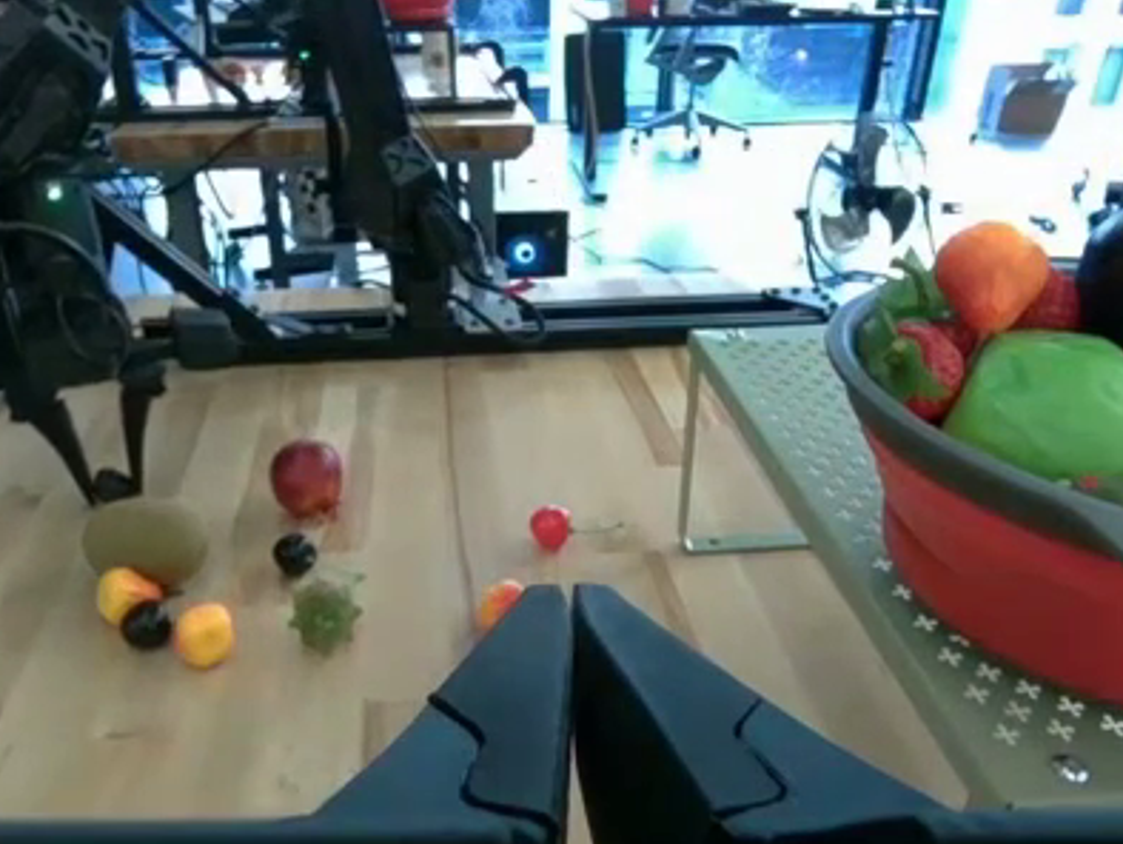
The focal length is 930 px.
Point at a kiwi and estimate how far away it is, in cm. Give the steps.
Position in the image: (141, 537)
Opposite edges: (85, 525), (204, 553)
Size in pixels = sqrt((204 - 85)^2 + (553 - 525)^2) = 122 px
True size ≈ 6.8 cm
Distance from the camera = focal length * true size / size in pixels = 930 * 6.8 / 122 = 51.8 cm
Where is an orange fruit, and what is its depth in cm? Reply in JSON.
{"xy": [203, 625], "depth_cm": 46.8}
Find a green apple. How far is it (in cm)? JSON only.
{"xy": [1064, 409], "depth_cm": 25.5}
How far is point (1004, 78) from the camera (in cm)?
346.8
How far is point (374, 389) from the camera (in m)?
0.754
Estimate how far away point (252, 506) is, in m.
0.606
